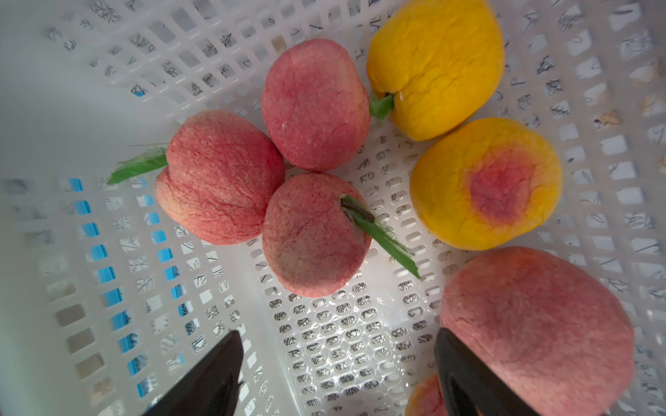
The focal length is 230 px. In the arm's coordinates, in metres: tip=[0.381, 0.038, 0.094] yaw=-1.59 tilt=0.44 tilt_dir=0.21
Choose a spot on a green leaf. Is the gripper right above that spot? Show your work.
Green leaf: at (151, 161)
Going straight down, the gripper lands at: (348, 278)
Error right in the picture ≈ -0.099 m
Error up in the picture ≈ 0.073 m
Picture right, in the arm's axes = (cos(yaw), sin(yaw)) = (cos(-1.59), sin(-1.59)) = (-0.019, -1.000)
Picture up, in the arm's axes = (-sin(yaw), cos(yaw)) = (1.000, -0.019)
Move = error right × picture right + error up × picture up = -0.099 × (-0.019, -1.000) + 0.073 × (1.000, -0.019) = (0.075, 0.098) m
New position = tip + move = (0.381, 0.038) + (0.075, 0.098) = (0.456, 0.136) m
Length of the move = √(0.075² + 0.098²) = 0.123 m
Lined up (within 0.02 m)? 0.123 ≥ 0.02, so no
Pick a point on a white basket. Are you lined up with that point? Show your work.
White basket: at (581, 58)
Going straight down, the gripper lands at: (348, 278)
Error right in the picture ≈ 0.101 m
Error up in the picture ≈ 0.111 m
Picture right, in the arm's axes = (cos(yaw), sin(yaw)) = (cos(-1.59), sin(-1.59)) = (-0.019, -1.000)
Picture up, in the arm's axes = (-sin(yaw), cos(yaw)) = (1.000, -0.019)
Move = error right × picture right + error up × picture up = 0.101 × (-0.019, -1.000) + 0.111 × (1.000, -0.019) = (0.109, -0.103) m
New position = tip + move = (0.381, 0.038) + (0.109, -0.103) = (0.490, -0.065) m
Length of the move = √(0.109² + (-0.103)²) = 0.150 m
Lined up (within 0.02 m)? 0.150 ≥ 0.02, so no
